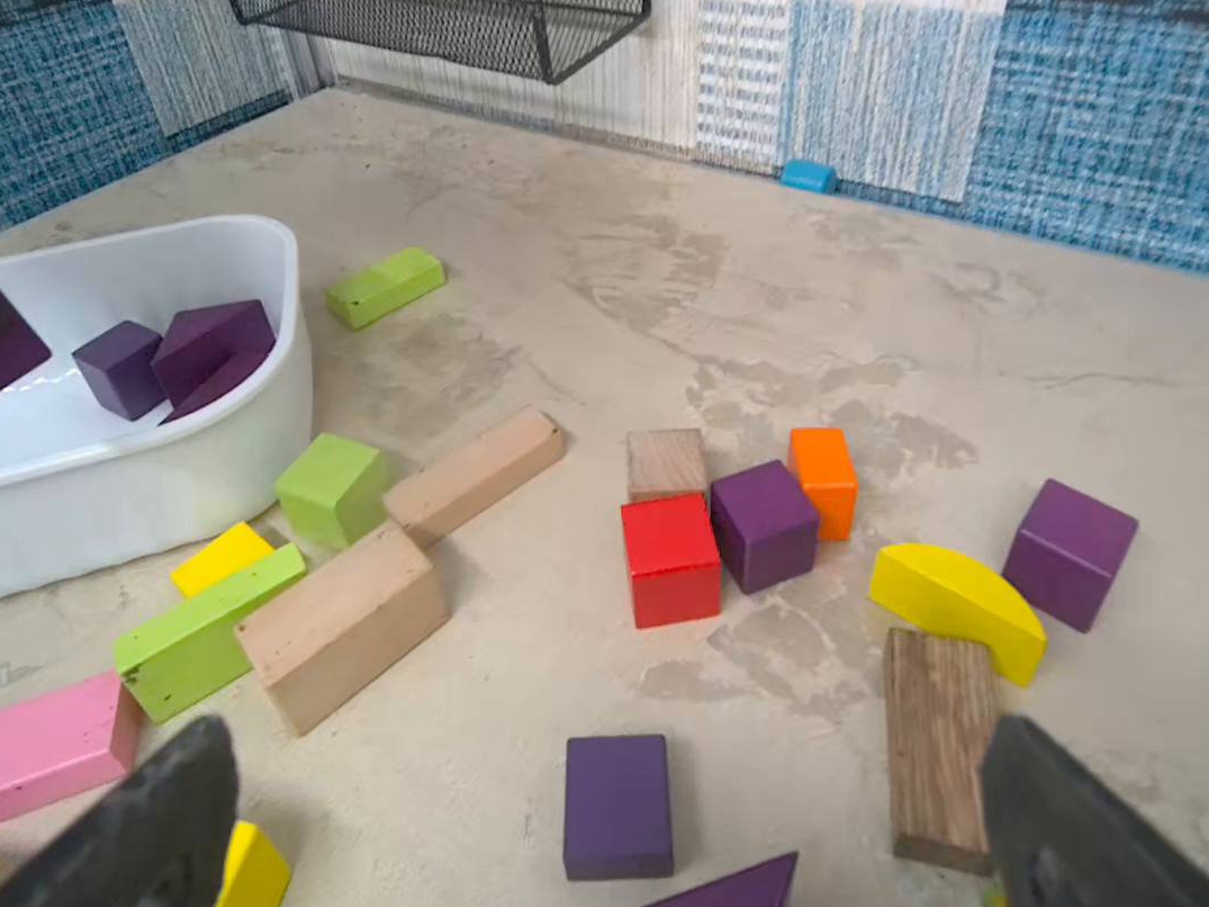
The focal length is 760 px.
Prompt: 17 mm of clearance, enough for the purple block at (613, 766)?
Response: no

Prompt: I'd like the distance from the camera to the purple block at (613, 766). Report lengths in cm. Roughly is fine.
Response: 22 cm

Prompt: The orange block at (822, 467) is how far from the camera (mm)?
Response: 283 mm

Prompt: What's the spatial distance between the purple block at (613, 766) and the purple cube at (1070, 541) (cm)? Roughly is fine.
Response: 16 cm

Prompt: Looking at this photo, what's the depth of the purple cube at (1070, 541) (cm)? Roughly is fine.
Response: 25 cm

